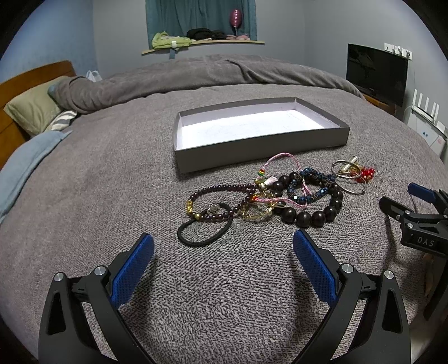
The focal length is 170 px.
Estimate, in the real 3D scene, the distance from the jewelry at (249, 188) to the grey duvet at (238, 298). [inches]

4.5 inches

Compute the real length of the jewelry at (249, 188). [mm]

66 millimetres

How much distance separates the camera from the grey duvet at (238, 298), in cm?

9.7 centimetres

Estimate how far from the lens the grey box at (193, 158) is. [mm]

211 millimetres

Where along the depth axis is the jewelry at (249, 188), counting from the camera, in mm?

185 millimetres

